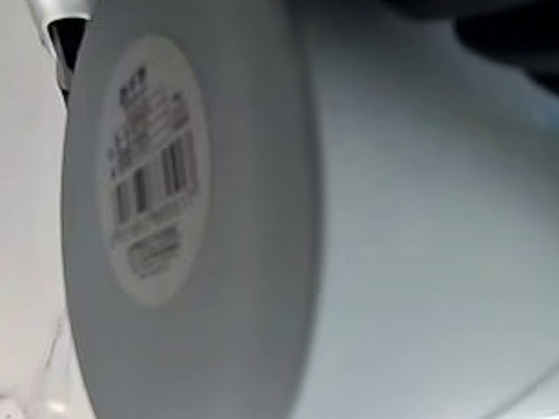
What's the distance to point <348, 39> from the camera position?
From the viewpoint of this photo, point <348, 39> is 6.8 cm away.
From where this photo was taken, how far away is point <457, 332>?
The distance from the camera to point <457, 332> is 8.0 cm.
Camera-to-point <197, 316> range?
The distance between the camera and point <197, 316> comes out to 7.6 cm.
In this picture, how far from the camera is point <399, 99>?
The distance between the lens and point <399, 99> is 7.1 cm.
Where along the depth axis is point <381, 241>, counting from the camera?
In camera coordinates, point <381, 241> has a depth of 6.9 cm.
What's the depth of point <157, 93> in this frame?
Along the camera's viewing axis, point <157, 93> is 8.1 cm out.
